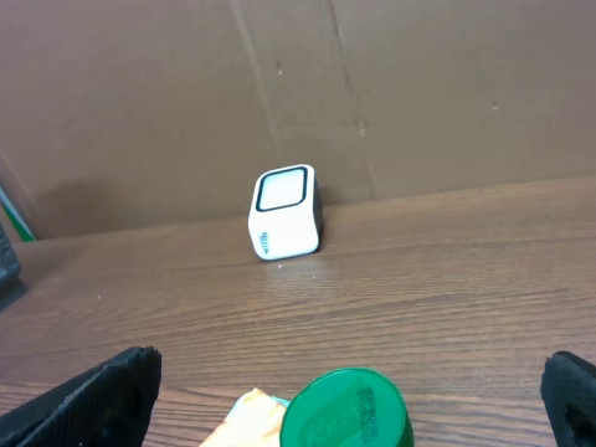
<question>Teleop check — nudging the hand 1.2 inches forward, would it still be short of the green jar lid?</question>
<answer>yes</answer>
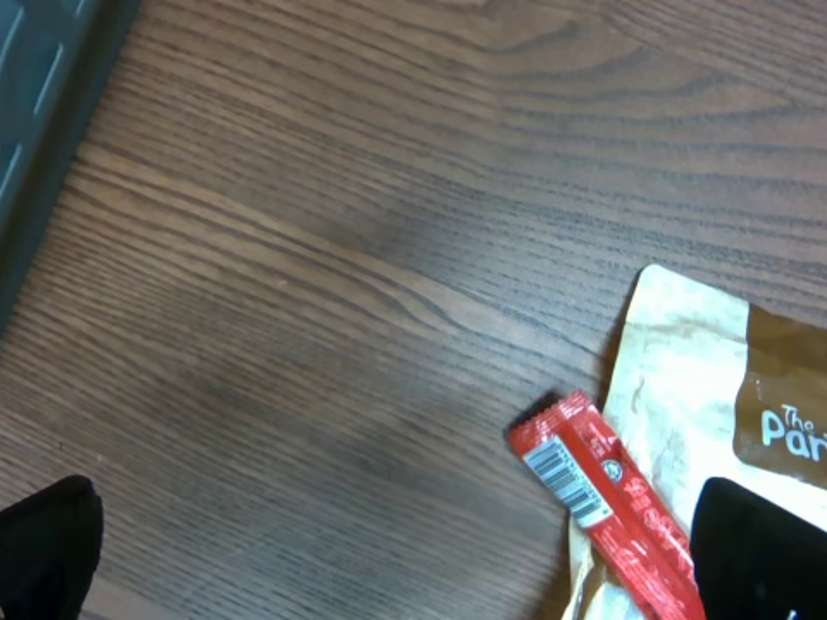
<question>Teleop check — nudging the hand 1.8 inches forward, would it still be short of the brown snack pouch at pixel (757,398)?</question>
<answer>yes</answer>
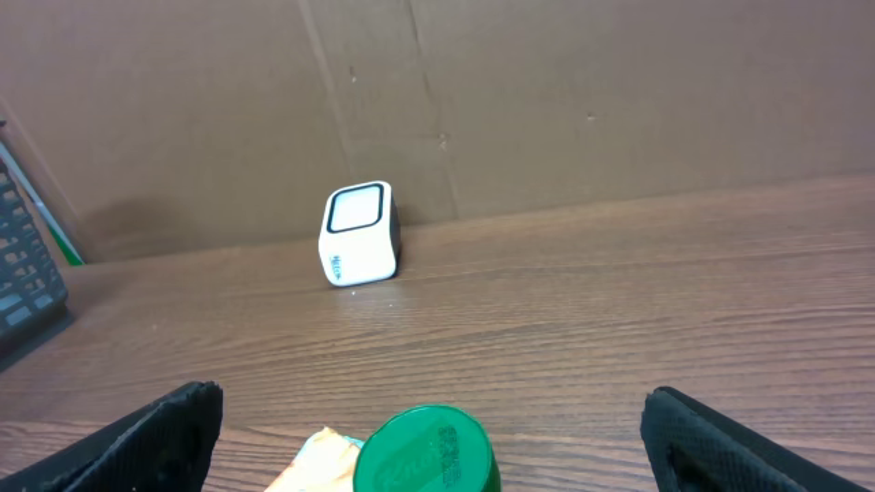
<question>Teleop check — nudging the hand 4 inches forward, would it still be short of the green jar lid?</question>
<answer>no</answer>
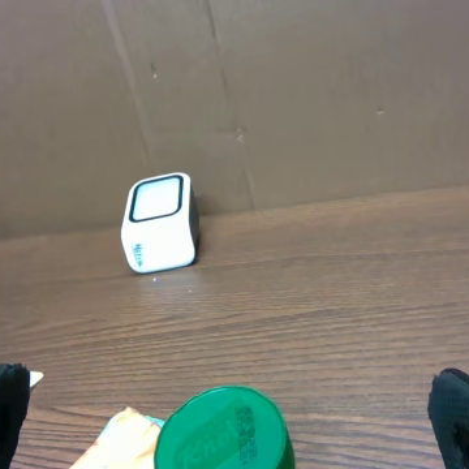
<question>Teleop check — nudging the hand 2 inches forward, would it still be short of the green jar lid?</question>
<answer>yes</answer>
